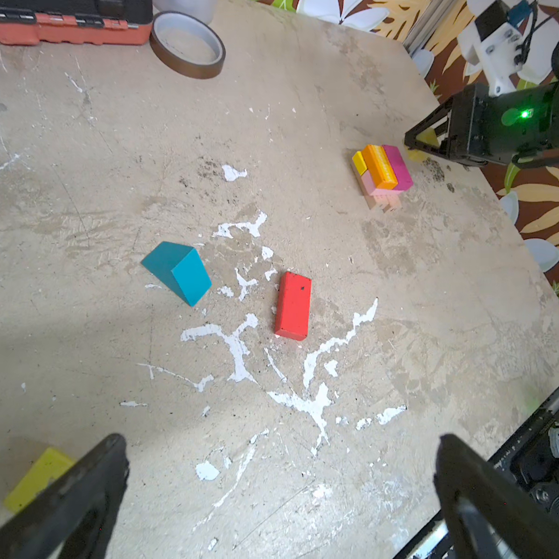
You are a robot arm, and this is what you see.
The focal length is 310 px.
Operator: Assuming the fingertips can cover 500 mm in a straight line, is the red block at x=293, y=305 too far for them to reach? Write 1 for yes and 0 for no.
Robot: 0
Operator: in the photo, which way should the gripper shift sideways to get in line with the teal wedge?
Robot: left
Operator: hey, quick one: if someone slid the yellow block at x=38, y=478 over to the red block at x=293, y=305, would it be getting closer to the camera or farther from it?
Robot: farther
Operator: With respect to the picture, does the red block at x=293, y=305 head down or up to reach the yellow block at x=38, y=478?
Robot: down
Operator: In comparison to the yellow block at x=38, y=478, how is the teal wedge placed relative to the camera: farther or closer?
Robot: farther
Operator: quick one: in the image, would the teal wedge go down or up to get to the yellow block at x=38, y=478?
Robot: down
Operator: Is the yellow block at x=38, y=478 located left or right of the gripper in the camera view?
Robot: left
